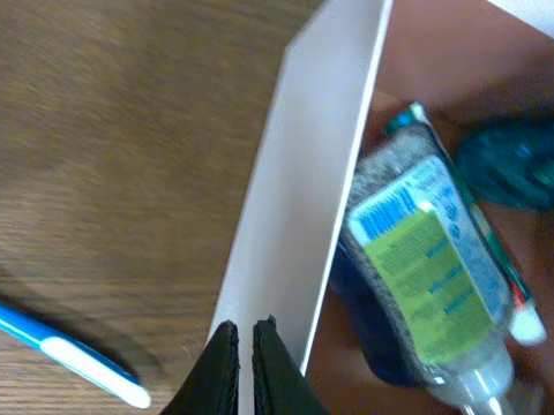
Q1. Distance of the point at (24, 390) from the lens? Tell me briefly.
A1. Relative to the camera, the point at (24, 390) sits at a depth of 145 mm.

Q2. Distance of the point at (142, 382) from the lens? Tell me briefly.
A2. Relative to the camera, the point at (142, 382) sits at a depth of 161 mm.

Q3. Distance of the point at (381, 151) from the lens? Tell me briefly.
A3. Relative to the camera, the point at (381, 151) sits at a depth of 161 mm.

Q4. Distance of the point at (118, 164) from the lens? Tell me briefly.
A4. Relative to the camera, the point at (118, 164) sits at a depth of 167 mm.

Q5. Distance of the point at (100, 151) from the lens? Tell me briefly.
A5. Relative to the camera, the point at (100, 151) sits at a depth of 164 mm.

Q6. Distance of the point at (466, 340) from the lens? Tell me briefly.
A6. Relative to the camera, the point at (466, 340) sits at a depth of 165 mm.

